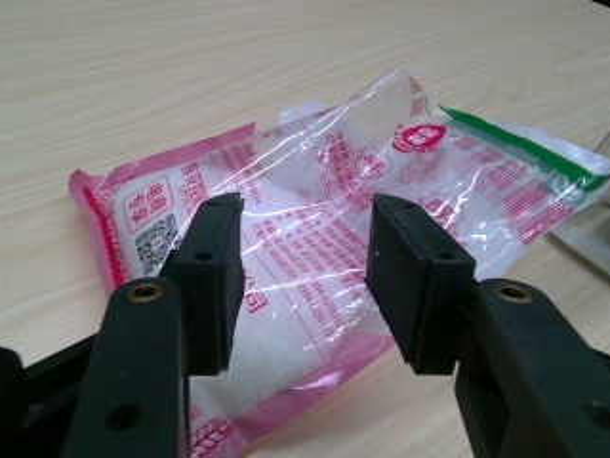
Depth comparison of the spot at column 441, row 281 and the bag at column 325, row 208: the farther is the bag at column 325, row 208.
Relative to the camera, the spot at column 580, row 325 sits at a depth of 0.21 m.
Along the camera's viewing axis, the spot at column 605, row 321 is 0.21 m out.
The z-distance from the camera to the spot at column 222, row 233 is 0.09 m.
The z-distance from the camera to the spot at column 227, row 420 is 0.14 m.
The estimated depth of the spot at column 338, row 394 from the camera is 0.17 m.
